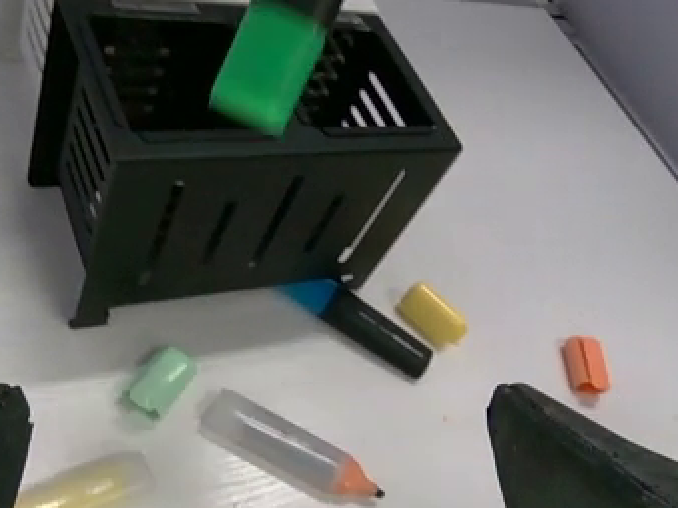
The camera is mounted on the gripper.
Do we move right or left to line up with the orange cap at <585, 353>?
right

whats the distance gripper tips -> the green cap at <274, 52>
approx. 14 centimetres

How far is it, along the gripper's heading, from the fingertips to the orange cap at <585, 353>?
approx. 23 centimetres

